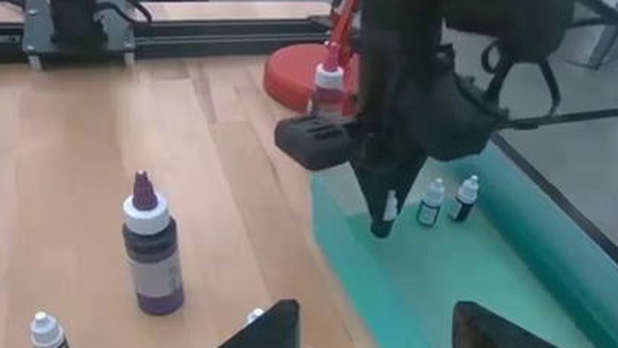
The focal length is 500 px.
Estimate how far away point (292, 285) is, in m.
0.411
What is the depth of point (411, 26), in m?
0.320
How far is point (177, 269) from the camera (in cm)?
35.4
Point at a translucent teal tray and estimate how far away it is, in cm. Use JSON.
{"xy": [516, 259], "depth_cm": 46.5}
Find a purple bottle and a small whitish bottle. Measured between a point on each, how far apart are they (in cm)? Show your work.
Purple bottle: pixel (151, 226), depth ≈ 31.5 cm
Small whitish bottle: pixel (460, 206), depth ≈ 48.1 cm
Gap across the image ≈ 24.1 cm
Depth gap = 48.1 - 31.5 = 16.6 cm
Total distance = √(gap across the image² + depth gap²) = √(24.1² + 16.6²) = 29.3 cm
